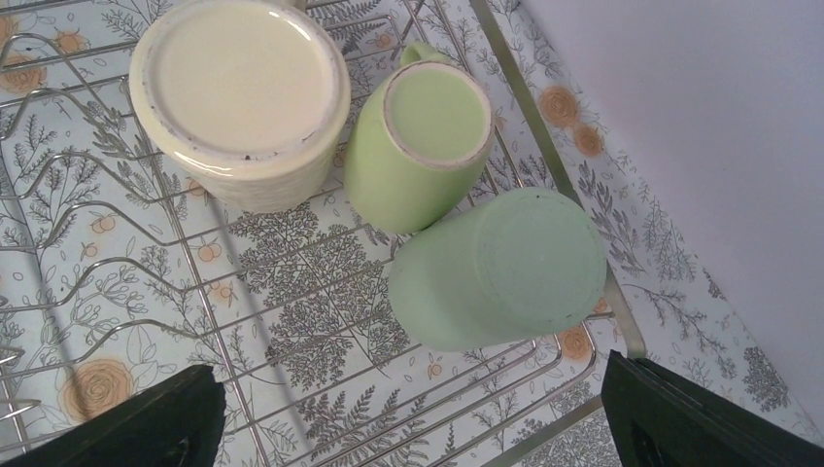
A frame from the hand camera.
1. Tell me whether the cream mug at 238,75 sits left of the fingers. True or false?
true
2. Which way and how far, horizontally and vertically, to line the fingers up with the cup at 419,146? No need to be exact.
left 3 millimetres, then up 26 millimetres
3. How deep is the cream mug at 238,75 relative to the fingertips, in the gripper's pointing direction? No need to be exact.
141 millimetres
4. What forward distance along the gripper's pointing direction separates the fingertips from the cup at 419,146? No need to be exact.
124 millimetres
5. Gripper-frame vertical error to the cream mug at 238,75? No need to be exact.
up 56 millimetres
